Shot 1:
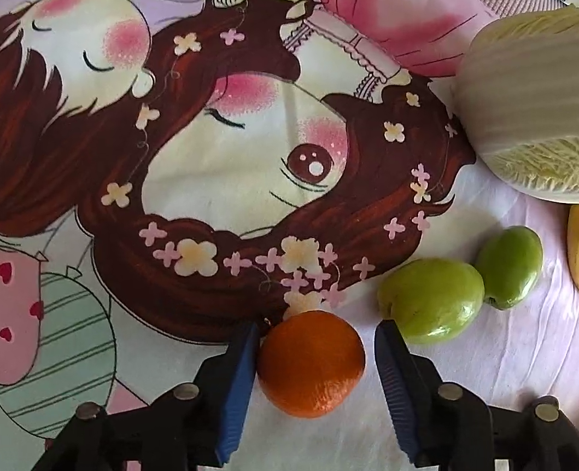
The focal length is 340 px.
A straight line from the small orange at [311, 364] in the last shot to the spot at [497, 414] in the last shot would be 5.9 cm long.
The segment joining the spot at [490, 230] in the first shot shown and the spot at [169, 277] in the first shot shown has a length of 17.2 cm.
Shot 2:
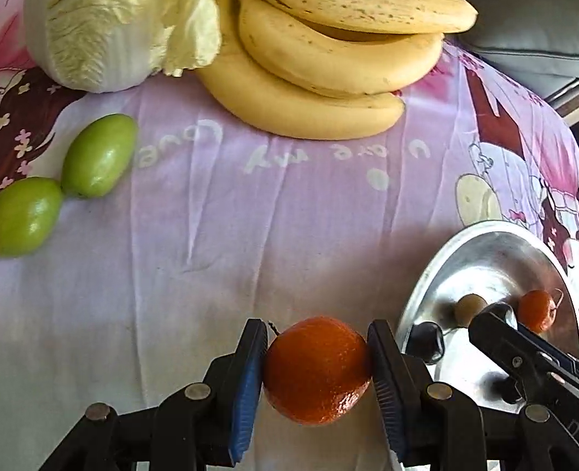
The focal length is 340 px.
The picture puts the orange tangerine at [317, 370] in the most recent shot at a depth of 9.3 cm.
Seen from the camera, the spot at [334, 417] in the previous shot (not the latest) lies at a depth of 13.2 cm.
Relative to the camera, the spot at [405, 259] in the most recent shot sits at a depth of 21.4 cm.
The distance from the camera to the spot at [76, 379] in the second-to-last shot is 10.8 cm.
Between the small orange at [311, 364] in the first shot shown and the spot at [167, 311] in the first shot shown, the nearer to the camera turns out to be the small orange at [311, 364] in the first shot shown.
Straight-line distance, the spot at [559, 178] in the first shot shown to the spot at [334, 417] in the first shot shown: 16.2 cm.
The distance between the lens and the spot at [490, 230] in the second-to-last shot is 17.1 cm.
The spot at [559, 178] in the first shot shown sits 12.8 cm from the camera.
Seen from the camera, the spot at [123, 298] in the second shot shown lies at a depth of 16.3 cm.
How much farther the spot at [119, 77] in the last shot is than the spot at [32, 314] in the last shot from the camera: 2.3 cm.
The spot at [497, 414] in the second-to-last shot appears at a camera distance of 6.6 cm.
